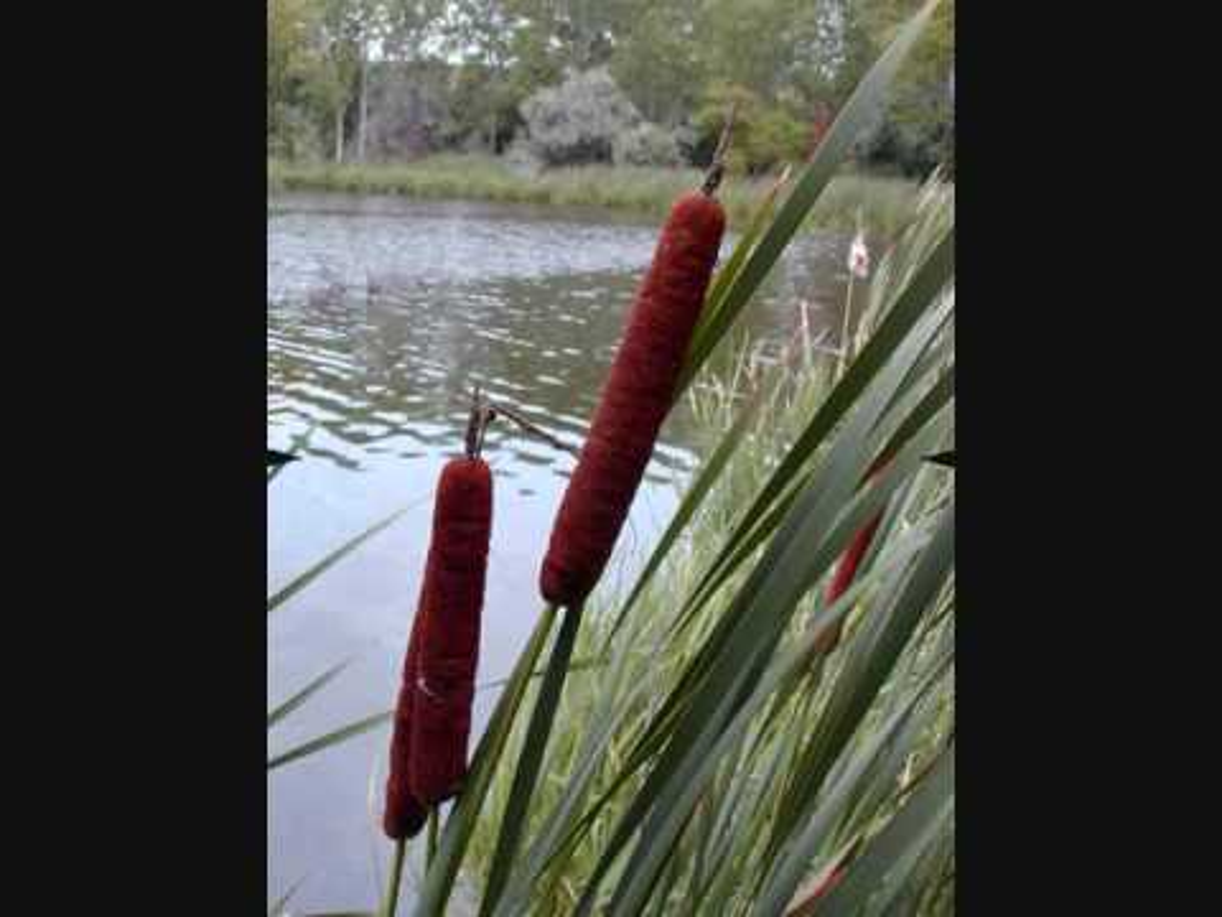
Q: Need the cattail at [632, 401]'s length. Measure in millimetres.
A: 185mm
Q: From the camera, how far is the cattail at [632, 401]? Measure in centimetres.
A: 75.6cm
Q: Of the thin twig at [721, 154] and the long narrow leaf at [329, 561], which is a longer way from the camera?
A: the long narrow leaf
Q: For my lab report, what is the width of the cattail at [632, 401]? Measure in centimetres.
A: 2.8cm
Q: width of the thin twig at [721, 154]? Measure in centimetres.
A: 0.5cm
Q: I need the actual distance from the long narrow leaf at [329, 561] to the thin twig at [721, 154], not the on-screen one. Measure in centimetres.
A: 46.5cm
